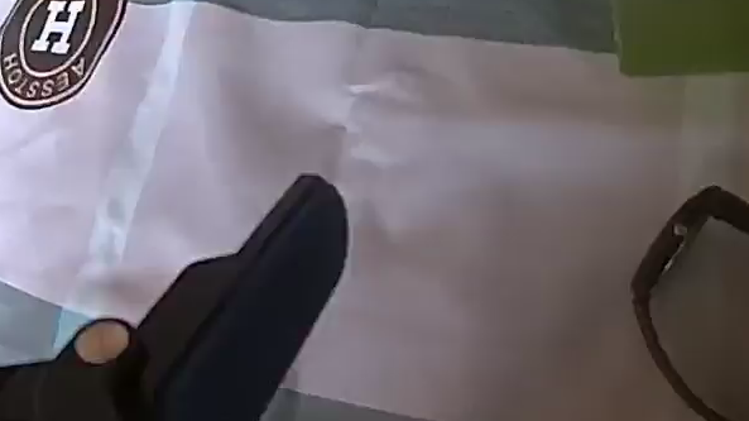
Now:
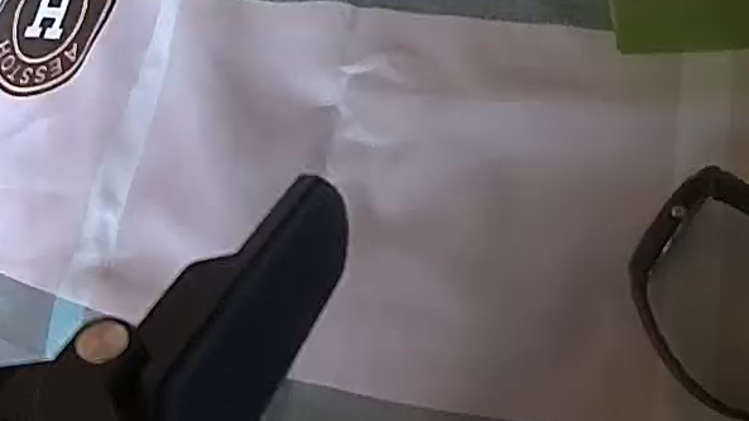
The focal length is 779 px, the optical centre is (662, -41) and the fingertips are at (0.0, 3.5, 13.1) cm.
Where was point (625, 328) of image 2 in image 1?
[628, 344]
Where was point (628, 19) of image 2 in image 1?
[632, 42]
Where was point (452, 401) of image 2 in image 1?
[459, 414]
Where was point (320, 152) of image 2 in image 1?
[329, 169]
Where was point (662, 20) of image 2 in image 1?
[666, 43]
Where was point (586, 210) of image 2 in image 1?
[591, 228]
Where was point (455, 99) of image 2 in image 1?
[462, 118]
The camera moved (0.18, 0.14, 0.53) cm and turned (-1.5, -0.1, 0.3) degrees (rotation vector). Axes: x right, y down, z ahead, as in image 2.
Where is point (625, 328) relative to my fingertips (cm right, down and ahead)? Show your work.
In image 1: (628, 344)
Lens distortion: too large to triangulate
Depth by eye: about 19.8 cm
Right of the camera: about -1.0 cm
Down from the camera: about 10.2 cm
Offset = (right, down, depth) - fingertips = (-1.0, 10.2, 19.8) - (0.0, 3.5, 13.1) = (-1.0, 6.7, 6.7) cm
If I closed now, would that point be between the fingertips? no
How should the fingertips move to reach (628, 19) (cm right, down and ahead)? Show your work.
In image 1: (632, 42)
Lens distortion: small
With the camera's turn undone = (632, 42) rotated by (1.5, 0.1, -0.3) degrees = (634, 22)
Parallax in x = 634 - 628 = 6 px, too small to triangulate
Depth by eye: about 23.3 cm
Right of the camera = (x - centre x) * depth / focal length = (628 - 662) * 23.3 / 779 = -1.0 cm
Down from the camera = (y - centre y) * depth / focal length = (19 - (-41)) * 23.3 / 779 = 1.8 cm
Offset = (right, down, depth) - fingertips = (-1.0, 1.8, 23.3) - (0.0, 3.5, 13.1) = (-1.0, -1.7, 10.2) cm
If I closed now, would that point be between the fingertips? no
